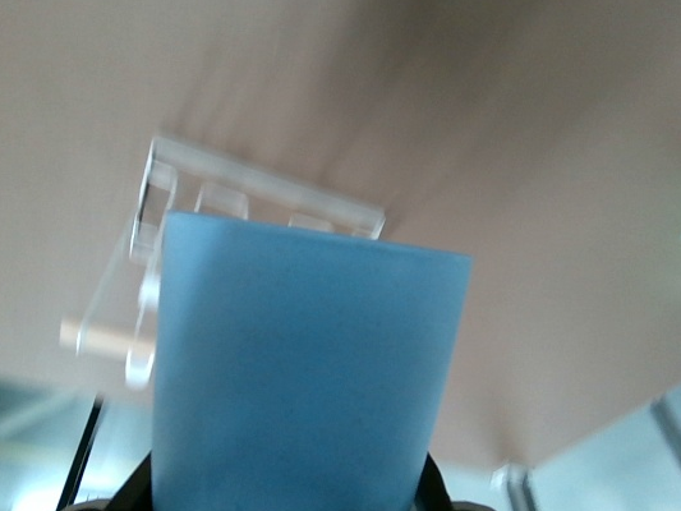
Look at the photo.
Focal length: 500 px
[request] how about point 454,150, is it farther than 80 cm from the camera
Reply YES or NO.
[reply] NO
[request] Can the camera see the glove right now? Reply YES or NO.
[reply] NO
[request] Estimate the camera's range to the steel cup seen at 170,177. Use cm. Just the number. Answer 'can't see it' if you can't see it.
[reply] can't see it
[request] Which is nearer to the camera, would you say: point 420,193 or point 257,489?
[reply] point 257,489
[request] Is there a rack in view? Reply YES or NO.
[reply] YES
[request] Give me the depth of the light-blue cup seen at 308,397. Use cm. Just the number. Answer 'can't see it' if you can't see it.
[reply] 11.0
